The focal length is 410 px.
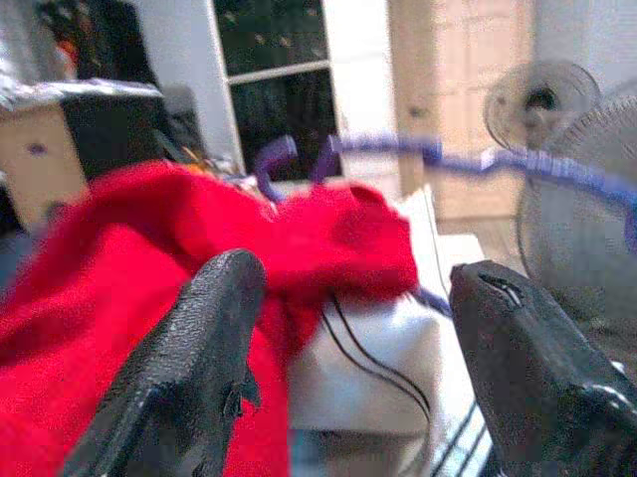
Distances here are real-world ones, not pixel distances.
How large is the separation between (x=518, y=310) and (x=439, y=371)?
88 millimetres

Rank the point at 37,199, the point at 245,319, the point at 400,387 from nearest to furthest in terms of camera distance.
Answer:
the point at 245,319 → the point at 400,387 → the point at 37,199

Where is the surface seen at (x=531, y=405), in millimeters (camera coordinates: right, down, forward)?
(33, 27, 64)

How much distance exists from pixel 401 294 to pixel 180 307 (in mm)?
112

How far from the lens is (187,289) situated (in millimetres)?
78

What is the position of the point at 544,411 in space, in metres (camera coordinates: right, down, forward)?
(0.034, 0.026, 0.061)

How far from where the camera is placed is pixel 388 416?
0.160 metres

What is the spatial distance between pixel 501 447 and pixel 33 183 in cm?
109.4

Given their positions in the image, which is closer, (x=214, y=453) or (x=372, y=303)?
(x=214, y=453)

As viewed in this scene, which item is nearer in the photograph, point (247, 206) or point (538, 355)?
point (538, 355)

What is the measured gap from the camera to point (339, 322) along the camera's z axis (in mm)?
166

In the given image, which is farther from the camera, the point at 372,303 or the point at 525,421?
the point at 372,303

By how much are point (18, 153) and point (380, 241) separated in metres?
1.024

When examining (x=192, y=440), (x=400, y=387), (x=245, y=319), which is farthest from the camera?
(x=400, y=387)

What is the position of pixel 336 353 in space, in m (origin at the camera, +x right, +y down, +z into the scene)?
(0.006, 0.048, 0.167)

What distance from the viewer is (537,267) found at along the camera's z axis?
0.766m

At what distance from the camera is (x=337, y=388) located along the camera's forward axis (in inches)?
6.76

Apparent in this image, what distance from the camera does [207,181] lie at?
192 millimetres

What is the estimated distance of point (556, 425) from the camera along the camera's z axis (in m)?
0.059

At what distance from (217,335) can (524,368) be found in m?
0.051

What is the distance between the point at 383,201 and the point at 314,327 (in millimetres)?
66

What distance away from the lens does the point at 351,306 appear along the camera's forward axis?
164mm

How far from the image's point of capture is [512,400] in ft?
0.228
